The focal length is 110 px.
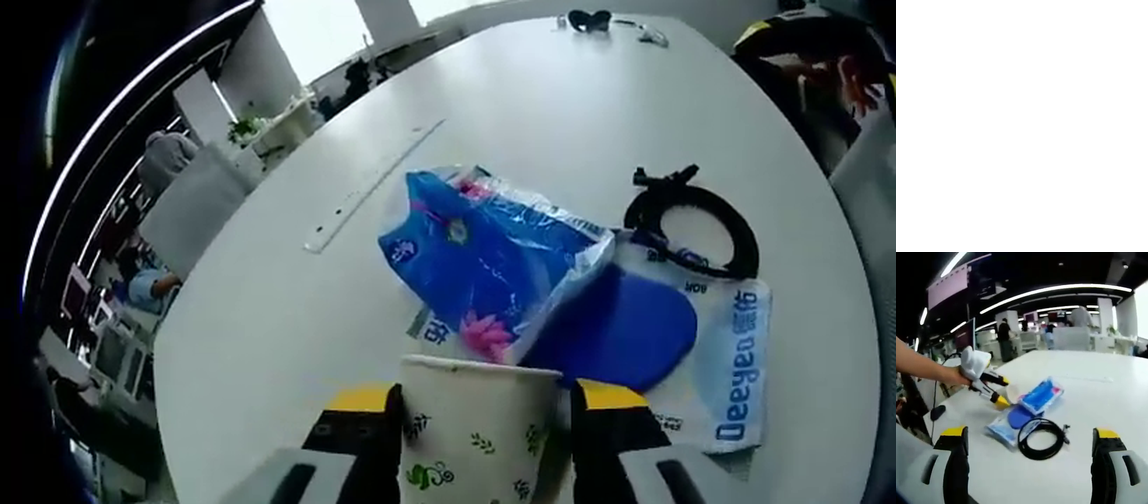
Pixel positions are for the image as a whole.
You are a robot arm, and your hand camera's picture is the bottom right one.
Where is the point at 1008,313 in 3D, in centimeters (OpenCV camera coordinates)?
(-73.7, -322.7, 490.6)

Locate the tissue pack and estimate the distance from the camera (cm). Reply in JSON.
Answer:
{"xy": [1039, 396], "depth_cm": 34.0}

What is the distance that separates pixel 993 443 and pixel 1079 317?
2.79 metres

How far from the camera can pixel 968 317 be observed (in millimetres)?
682

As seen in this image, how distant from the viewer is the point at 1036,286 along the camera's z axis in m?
3.17

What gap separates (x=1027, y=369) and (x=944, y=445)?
0.66m

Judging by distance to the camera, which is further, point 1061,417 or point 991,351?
point 991,351

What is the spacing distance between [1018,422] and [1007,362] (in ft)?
12.38

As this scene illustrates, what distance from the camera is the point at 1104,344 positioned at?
2277 millimetres

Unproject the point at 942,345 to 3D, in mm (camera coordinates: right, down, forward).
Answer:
(-4090, -1689, 4498)

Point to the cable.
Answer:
[1039, 438]

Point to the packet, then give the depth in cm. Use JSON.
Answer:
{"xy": [1005, 429], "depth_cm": 27.2}

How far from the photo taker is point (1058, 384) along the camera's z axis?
1.235 ft

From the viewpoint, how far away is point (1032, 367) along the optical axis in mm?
709

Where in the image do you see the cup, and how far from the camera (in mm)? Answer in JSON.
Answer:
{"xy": [1011, 392], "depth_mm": 357}

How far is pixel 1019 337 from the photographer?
10.102 feet

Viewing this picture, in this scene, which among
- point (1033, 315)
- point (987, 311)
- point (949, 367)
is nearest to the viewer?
point (949, 367)

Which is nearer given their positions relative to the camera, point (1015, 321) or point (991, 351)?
point (991, 351)

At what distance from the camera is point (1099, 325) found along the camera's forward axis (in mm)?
4038

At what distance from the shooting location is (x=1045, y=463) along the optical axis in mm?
174

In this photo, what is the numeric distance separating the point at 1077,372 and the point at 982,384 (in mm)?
465
